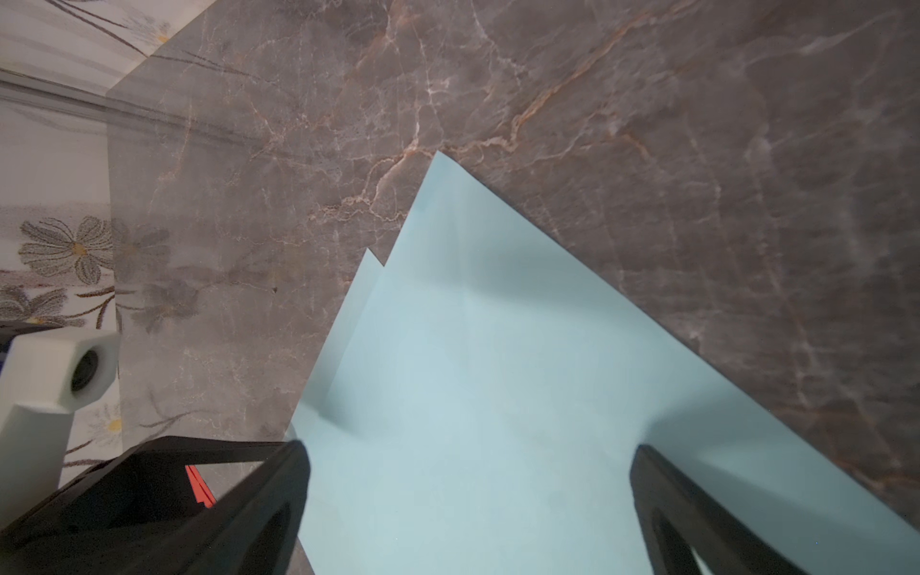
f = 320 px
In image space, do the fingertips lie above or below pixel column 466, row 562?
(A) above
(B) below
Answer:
(A)
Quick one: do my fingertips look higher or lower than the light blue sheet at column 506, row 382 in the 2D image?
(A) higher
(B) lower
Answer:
(B)
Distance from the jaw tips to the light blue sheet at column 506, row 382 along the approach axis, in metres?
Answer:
0.03 m
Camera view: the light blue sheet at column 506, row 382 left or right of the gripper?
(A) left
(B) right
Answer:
(B)
